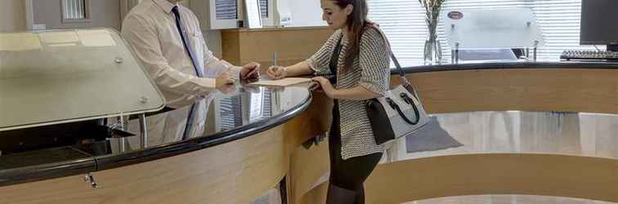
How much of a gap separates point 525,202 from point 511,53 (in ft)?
3.11

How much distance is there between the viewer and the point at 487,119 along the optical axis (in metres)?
3.78

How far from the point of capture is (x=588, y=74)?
343cm

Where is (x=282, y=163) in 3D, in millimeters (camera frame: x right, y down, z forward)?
(-88, 204, 2062)

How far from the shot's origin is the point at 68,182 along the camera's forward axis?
126cm

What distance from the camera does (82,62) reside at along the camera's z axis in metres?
1.64

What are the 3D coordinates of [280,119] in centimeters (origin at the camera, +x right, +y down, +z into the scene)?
(-8, 5, 183)

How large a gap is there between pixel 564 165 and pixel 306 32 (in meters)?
2.75

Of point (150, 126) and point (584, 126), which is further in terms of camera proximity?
point (584, 126)

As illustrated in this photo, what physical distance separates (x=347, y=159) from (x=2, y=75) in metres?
1.34

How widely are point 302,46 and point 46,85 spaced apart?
428 centimetres

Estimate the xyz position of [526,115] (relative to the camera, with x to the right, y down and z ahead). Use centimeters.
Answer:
(132, 8, 377)

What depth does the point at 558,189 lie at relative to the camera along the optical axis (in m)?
3.81

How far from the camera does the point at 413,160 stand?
3754mm

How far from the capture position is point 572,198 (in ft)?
12.7

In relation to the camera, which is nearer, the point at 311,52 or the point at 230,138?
the point at 230,138

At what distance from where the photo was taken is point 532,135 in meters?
3.80

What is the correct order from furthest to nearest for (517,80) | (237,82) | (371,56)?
(517,80), (237,82), (371,56)

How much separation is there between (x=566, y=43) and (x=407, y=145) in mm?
3429

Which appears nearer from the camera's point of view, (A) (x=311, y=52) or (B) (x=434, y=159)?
(B) (x=434, y=159)

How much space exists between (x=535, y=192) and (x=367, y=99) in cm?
195

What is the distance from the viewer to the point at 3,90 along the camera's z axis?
1.47m

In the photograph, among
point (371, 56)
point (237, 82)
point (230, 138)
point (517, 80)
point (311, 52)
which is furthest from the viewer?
point (311, 52)
